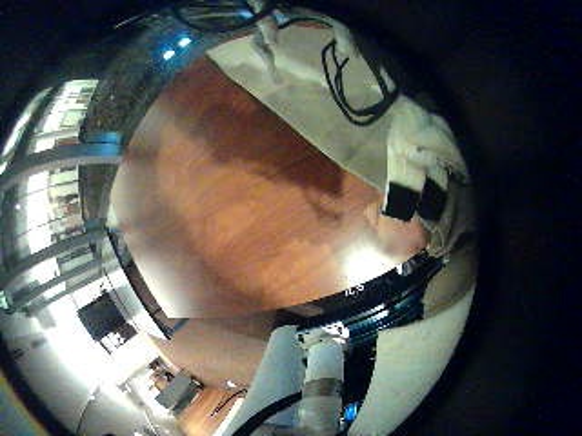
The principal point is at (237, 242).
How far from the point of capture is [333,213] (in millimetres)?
163

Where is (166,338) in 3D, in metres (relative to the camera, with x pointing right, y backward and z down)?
(-0.443, -0.680, 0.615)

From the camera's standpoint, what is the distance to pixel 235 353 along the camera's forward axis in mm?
1591

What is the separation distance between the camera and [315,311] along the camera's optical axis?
0.94 metres

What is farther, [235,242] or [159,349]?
[159,349]

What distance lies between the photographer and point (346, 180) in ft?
0.47

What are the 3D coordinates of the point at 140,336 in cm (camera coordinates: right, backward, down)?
(-366.7, -380.4, 366.5)

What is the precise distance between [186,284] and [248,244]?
22.7 centimetres

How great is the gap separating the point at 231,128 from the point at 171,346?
4069mm

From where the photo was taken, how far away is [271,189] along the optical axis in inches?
7.56

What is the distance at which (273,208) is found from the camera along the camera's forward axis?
199 millimetres

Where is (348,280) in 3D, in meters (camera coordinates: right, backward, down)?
(0.179, -0.176, 0.063)

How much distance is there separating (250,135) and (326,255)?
22.0cm

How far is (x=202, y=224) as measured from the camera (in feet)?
0.87

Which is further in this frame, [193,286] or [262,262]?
[193,286]

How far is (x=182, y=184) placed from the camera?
26.0 centimetres

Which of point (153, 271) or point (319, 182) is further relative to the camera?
point (153, 271)

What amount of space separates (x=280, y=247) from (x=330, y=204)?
0.324ft

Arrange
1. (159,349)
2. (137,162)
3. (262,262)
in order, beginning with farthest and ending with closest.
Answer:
(159,349)
(137,162)
(262,262)

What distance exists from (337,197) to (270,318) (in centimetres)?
131.3

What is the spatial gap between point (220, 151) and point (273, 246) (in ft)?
0.60

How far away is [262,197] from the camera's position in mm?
201

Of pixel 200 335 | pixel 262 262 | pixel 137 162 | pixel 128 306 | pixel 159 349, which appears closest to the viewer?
pixel 262 262
